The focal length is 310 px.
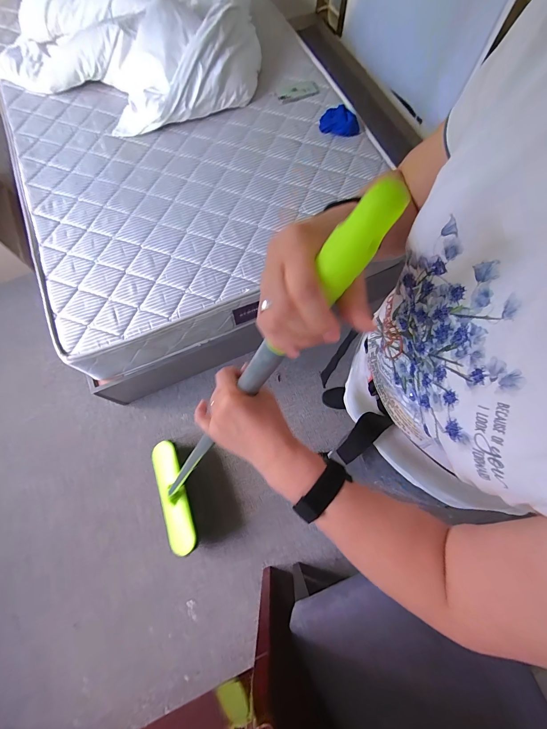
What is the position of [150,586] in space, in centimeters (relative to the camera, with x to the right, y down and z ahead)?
(-44.6, 80.8, 111.1)

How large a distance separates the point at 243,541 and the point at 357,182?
4.559ft

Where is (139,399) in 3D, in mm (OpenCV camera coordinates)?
(-568, 148, 1294)

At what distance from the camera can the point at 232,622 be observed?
104.4cm

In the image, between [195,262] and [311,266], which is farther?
[195,262]

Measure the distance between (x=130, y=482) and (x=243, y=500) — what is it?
46.4cm

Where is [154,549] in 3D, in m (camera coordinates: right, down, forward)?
(-0.446, 0.692, 1.140)

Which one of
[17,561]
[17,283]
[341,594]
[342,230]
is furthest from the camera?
[17,283]

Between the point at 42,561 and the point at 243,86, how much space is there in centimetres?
191.6

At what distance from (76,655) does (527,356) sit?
1565 mm

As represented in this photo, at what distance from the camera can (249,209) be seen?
1.08 meters

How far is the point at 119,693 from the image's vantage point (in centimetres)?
100.5

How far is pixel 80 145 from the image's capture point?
45.50 inches

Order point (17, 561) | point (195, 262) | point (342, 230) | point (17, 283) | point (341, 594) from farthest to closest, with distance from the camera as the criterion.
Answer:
point (17, 283) > point (17, 561) > point (195, 262) > point (341, 594) > point (342, 230)

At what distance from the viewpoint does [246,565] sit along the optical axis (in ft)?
3.61

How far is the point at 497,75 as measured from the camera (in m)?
0.21

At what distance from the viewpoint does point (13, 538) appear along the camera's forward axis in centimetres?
116.2

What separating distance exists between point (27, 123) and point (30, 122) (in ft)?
0.04

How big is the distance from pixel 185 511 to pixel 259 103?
60.88 inches

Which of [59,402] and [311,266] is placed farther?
[59,402]

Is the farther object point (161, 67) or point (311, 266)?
point (161, 67)

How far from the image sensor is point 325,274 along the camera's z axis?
18.3 centimetres

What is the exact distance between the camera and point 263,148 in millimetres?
1151
